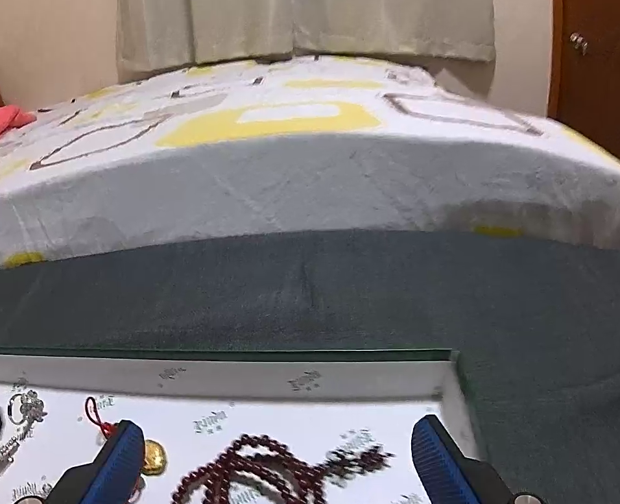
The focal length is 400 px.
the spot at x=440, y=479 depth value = 8.9 cm
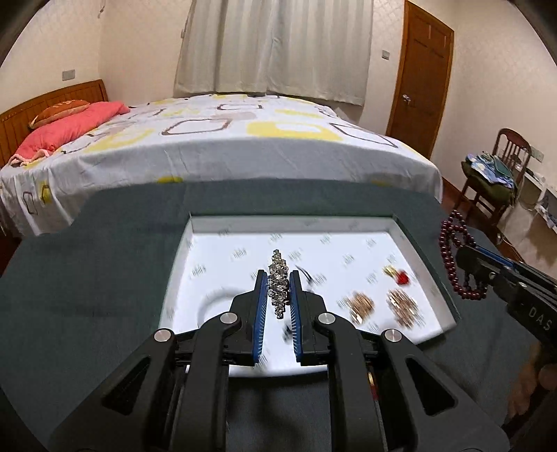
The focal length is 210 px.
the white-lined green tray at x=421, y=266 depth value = 25.5 cm
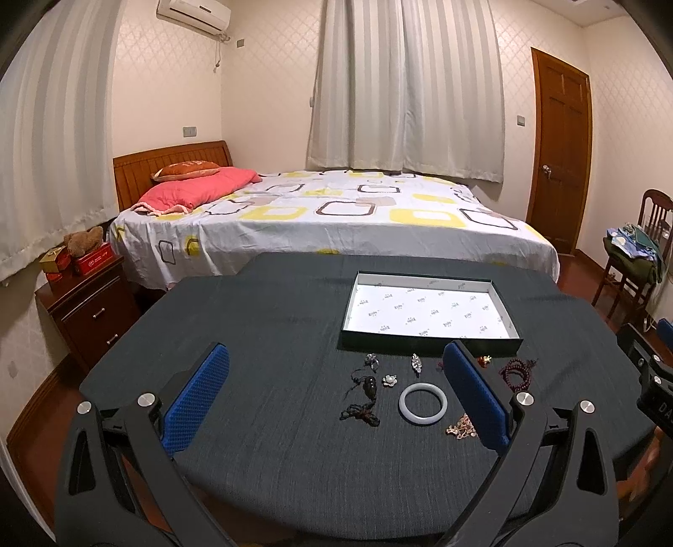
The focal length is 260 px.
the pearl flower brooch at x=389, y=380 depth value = 35.6 cm
